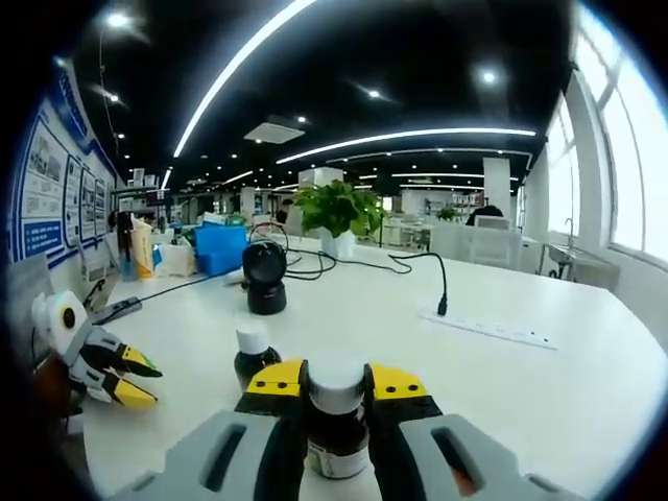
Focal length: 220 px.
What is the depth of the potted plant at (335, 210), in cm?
84.2
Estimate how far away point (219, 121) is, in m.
3.157
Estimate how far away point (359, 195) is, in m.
0.785
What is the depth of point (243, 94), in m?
2.481
